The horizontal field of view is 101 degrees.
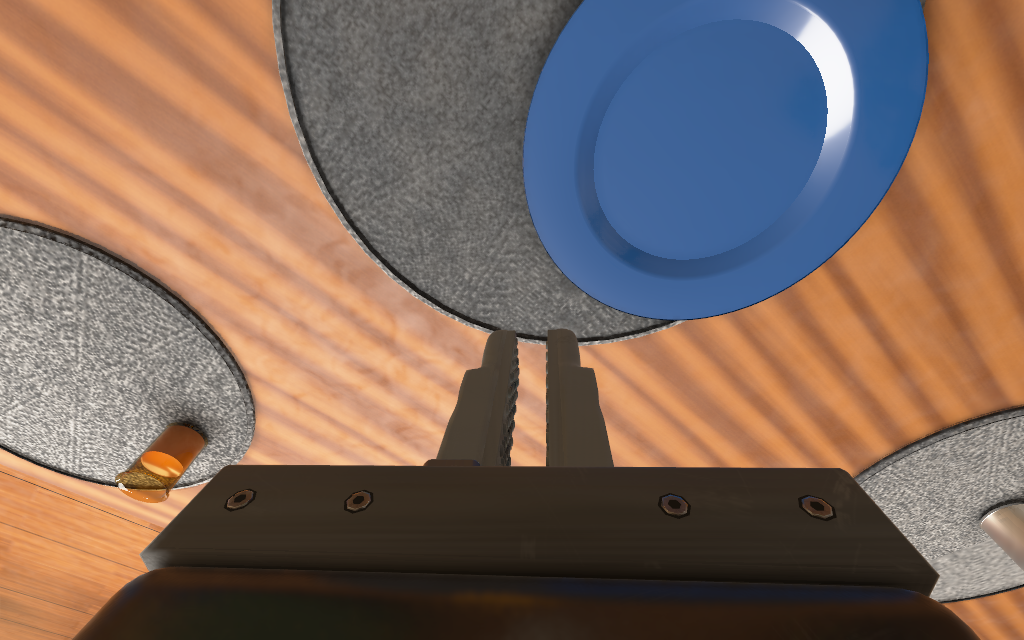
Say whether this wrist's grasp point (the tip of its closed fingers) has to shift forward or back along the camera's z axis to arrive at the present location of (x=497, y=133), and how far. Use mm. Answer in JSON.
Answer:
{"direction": "forward", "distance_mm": 186}

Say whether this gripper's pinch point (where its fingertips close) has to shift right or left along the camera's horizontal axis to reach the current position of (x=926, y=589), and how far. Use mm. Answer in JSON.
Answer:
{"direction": "right", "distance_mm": 45}

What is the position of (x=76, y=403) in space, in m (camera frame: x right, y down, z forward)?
(-0.531, 0.102, 0.518)

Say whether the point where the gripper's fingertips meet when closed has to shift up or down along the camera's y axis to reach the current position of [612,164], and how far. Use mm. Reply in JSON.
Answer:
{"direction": "up", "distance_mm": 141}

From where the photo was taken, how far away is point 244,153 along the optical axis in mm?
365

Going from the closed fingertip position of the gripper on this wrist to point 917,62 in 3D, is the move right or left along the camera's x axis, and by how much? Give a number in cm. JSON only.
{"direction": "right", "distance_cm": 27.8}

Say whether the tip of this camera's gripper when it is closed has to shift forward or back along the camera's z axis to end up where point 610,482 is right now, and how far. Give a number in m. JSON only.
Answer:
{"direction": "back", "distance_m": 0.093}

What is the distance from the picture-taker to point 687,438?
0.540m

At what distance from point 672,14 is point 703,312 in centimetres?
24.7

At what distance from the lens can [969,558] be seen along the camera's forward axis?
0.667 metres

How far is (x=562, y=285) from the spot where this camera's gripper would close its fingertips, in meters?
0.267

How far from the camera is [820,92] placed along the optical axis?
12.66 inches

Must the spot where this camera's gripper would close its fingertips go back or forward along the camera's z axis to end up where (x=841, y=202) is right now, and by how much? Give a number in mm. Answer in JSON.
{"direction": "forward", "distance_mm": 191}

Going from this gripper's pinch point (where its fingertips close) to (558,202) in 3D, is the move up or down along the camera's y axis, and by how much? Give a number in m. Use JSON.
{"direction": "up", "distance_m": 0.111}

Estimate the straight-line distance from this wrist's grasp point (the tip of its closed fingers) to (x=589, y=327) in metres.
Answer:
0.295

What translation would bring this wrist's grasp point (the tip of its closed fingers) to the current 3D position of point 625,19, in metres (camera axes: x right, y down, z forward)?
(0.070, -0.218, 0.128)

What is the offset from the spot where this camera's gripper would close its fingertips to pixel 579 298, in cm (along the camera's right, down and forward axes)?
(6.0, -3.4, 26.7)

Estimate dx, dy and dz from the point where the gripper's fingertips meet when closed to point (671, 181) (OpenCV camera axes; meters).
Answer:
(0.126, -0.129, 0.195)

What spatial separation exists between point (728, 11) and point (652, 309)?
0.770 feet

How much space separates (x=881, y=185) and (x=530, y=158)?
286 mm
